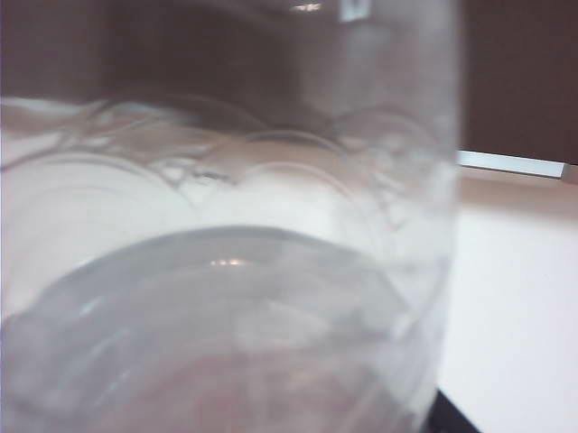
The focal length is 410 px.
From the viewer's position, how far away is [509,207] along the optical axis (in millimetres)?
373

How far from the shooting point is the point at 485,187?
1.352ft

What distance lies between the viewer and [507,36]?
0.36 m

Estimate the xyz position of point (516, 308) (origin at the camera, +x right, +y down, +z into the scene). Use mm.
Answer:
(136, 57, 252)

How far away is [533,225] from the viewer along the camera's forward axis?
342mm

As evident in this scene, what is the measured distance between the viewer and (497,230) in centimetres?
33.7

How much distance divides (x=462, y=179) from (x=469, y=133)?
0.155 feet

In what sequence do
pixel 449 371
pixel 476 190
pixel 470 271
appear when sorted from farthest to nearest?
pixel 476 190, pixel 470 271, pixel 449 371

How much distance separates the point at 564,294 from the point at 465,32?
0.24 meters

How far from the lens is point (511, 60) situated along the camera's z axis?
0.37 metres

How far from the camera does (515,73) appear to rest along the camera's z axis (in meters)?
0.38

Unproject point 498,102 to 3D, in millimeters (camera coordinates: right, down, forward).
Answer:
(196, -108, 394)

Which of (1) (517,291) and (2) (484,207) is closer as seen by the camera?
(1) (517,291)

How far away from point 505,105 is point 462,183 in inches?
3.24

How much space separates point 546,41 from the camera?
13.93 inches

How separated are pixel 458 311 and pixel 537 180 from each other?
247 millimetres

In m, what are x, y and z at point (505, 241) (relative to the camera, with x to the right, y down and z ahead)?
(0.165, 0.020, 0.322)

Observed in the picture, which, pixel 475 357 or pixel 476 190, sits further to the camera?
pixel 476 190

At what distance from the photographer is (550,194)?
1.296 ft

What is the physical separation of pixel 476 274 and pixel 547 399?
10.0 cm

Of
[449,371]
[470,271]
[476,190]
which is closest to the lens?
[449,371]

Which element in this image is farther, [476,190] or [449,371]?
[476,190]

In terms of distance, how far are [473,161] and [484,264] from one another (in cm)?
20.7
